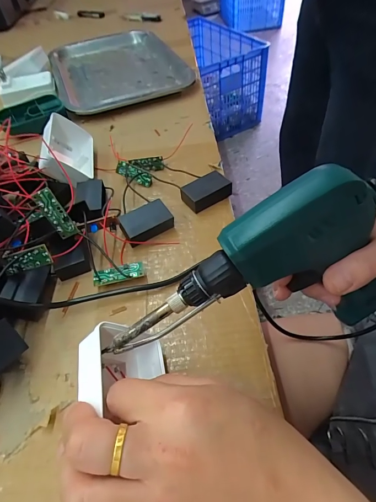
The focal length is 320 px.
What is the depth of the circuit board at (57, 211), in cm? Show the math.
Edge pixels: (38, 191), (71, 236)
True size ≈ 4.7 cm
Size in pixels = √((71 - 38)² + (236 - 191)²) = 56 px
Depth = focal length · true size / size in pixels = 320 · 4.7 / 56 = 26.9 cm
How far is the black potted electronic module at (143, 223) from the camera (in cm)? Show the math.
Edge pixels: (123, 233), (170, 211)
True size ≈ 5.1 cm
Size in pixels = √((170 - 123)² + (233 - 211)²) = 52 px
Depth = focal length · true size / size in pixels = 320 · 5.1 / 52 = 31.4 cm
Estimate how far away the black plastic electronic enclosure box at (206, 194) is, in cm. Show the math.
Edge pixels: (184, 203), (228, 179)
True size ≈ 5.3 cm
Size in pixels = √((228 - 184)² + (203 - 179)²) = 50 px
Depth = focal length · true size / size in pixels = 320 · 5.3 / 50 = 33.9 cm
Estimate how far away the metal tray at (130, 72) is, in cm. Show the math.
Edge pixels: (58, 97), (188, 65)
True size ≈ 23.3 cm
Size in pixels = √((188 - 58)² + (97 - 65)²) = 134 px
Depth = focal length · true size / size in pixels = 320 · 23.3 / 134 = 55.6 cm
